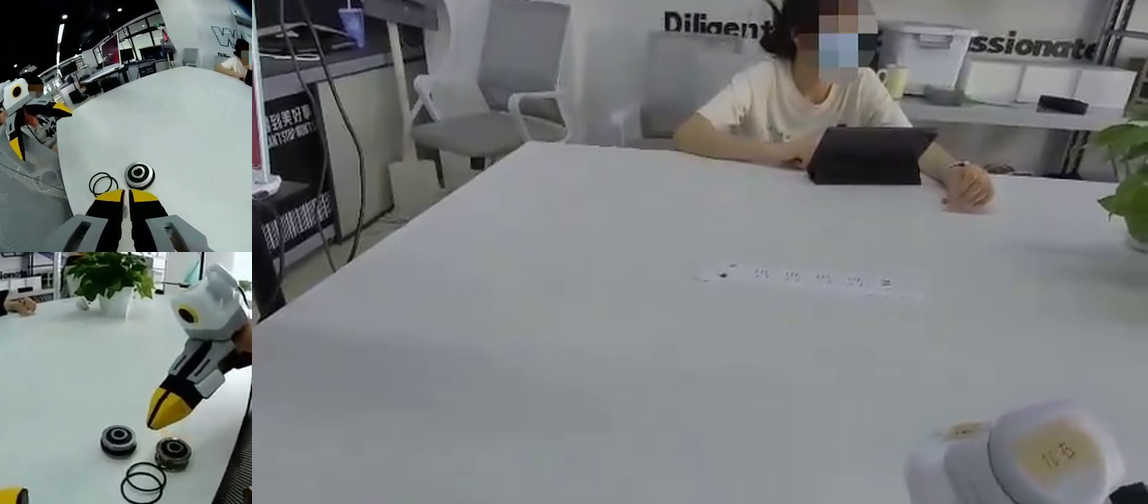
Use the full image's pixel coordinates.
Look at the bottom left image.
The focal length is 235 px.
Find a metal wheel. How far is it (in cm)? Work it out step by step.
Pixel: (172, 453)
Edge pixels: (154, 454), (190, 454)
Span in the image = 190 - 154 = 36 px
Actual span ≈ 4.1 cm
Depth = focal length · actual span / span in the image = 235 · 4.1 / 36 = 26.8 cm
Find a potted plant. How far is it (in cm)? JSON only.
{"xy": [109, 275], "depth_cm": 84.6}
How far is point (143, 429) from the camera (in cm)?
32.2
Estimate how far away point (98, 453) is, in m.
0.27
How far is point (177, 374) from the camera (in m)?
0.29
